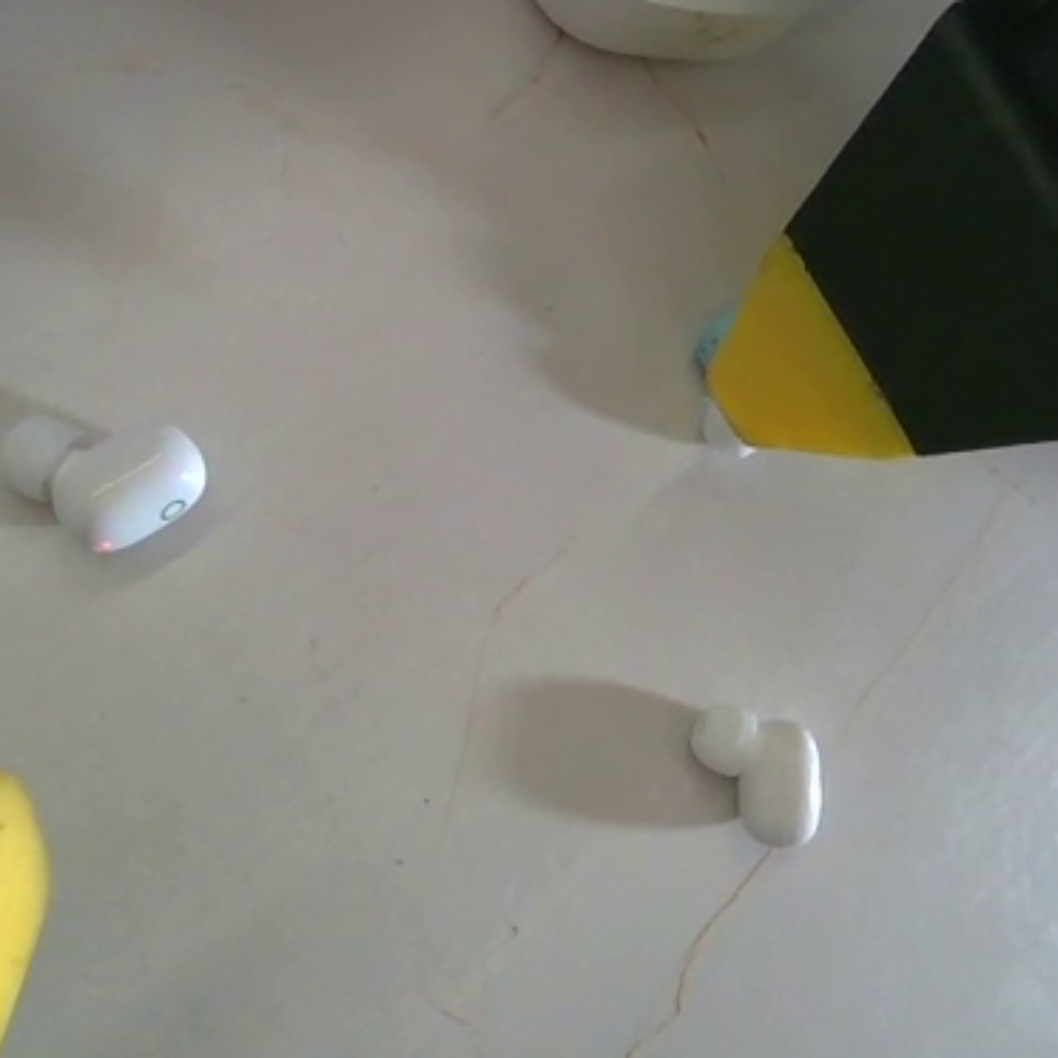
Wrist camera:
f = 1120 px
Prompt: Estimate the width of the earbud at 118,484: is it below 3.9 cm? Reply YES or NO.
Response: YES.

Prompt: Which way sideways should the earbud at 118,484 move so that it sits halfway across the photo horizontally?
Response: Right.

